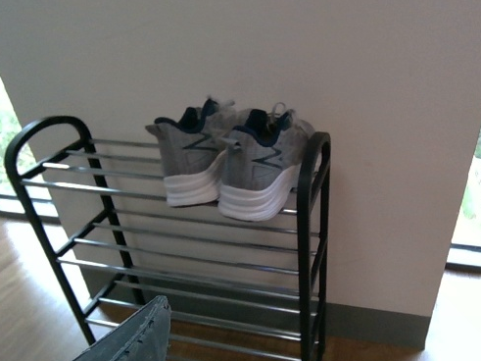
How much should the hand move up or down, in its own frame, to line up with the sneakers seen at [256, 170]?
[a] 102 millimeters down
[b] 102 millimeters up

[a] 102 millimeters down

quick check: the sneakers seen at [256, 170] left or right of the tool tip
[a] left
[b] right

[a] left

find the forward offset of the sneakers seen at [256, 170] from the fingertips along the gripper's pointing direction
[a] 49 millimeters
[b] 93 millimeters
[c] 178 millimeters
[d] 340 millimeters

[d] 340 millimeters

